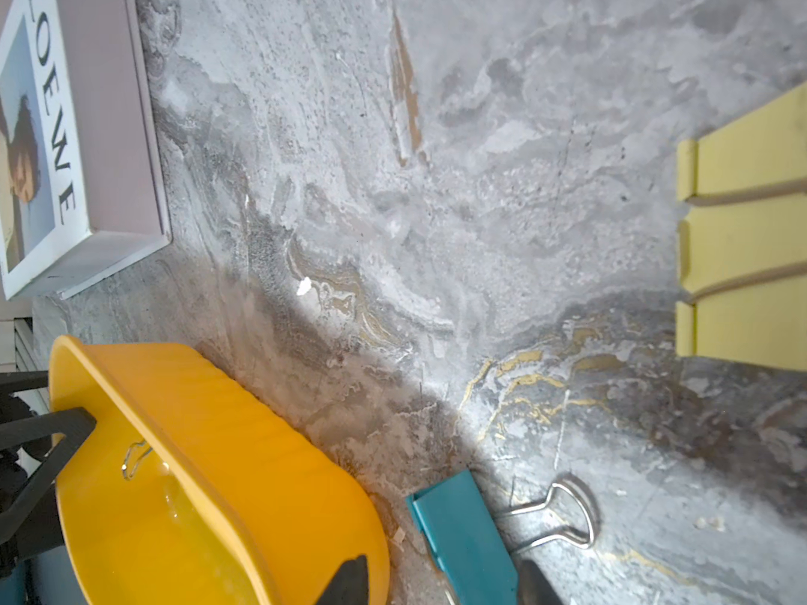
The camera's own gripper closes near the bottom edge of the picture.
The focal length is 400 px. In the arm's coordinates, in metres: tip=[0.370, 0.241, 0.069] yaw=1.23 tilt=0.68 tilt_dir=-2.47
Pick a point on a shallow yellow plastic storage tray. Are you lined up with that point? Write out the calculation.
Shallow yellow plastic storage tray: at (278, 514)
Where the gripper would land if it went straight down: (535, 488)
Error right in the image ~ -0.083 m
Error up in the image ~ -0.014 m
Image right, in the arm's axes = (cos(yaw), sin(yaw)) = (cos(1.23), sin(1.23)) = (0.334, 0.942)
Image up, in the arm's axes = (-sin(yaw), cos(yaw)) = (-0.942, 0.334)
Move = error right * image right + error up * image up = -0.083 * (0.334, 0.942) + (-0.014) * (-0.942, 0.334) = (-0.015, -0.083) m
Target = tip + move = (0.370, 0.241) + (-0.015, -0.083) = (0.355, 0.158) m
Distance to move = sqrt((-0.015)**2 + (-0.083)**2) = 0.084 m
Lined up (within 0.02 m)? 0.084 >= 0.02, so no
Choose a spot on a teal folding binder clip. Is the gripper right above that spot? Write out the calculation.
Teal folding binder clip: at (447, 507)
Where the gripper would land if it went straight down: (535, 488)
Error right in the image ~ -0.026 m
Error up in the image ~ -0.006 m
Image right, in the arm's axes = (cos(yaw), sin(yaw)) = (cos(1.23), sin(1.23)) = (0.334, 0.942)
Image up, in the arm's axes = (-sin(yaw), cos(yaw)) = (-0.942, 0.334)
Move = error right * image right + error up * image up = -0.026 * (0.334, 0.942) + (-0.006) * (-0.942, 0.334) = (-0.003, -0.026) m
Target = tip + move = (0.370, 0.241) + (-0.003, -0.026) = (0.367, 0.215) m
Distance to move = sqrt((-0.003)**2 + (-0.026)**2) = 0.026 m
Lined up (within 0.02 m)? 0.026 >= 0.02, so no
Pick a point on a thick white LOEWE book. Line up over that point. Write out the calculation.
Thick white LOEWE book: at (66, 134)
Where the gripper would land if it went straight down: (535, 488)
Error right in the image ~ -0.284 m
Error up in the image ~ 0.153 m
Image right, in the arm's axes = (cos(yaw), sin(yaw)) = (cos(1.23), sin(1.23)) = (0.334, 0.942)
Image up, in the arm's axes = (-sin(yaw), cos(yaw)) = (-0.942, 0.334)
Move = error right * image right + error up * image up = -0.284 * (0.334, 0.942) + 0.153 * (-0.942, 0.334) = (-0.239, -0.216) m
Target = tip + move = (0.370, 0.241) + (-0.239, -0.216) = (0.131, 0.025) m
Distance to move = sqrt((-0.239)**2 + (-0.216)**2) = 0.322 m
Lined up already (within 0.02 m)? 0.322 >= 0.02, so no
